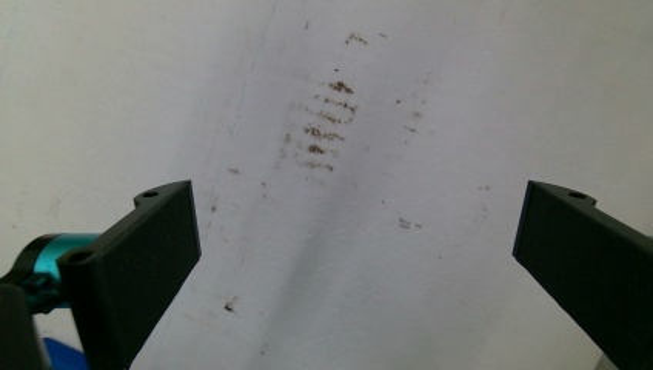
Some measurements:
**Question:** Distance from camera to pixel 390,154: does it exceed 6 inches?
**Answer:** yep

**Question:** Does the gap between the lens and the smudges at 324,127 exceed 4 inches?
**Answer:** yep

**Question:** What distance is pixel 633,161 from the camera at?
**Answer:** Pixel 633,161 has a depth from the camera of 8.5 inches.

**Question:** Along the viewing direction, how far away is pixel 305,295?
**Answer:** Pixel 305,295 has a depth from the camera of 9.7 inches.

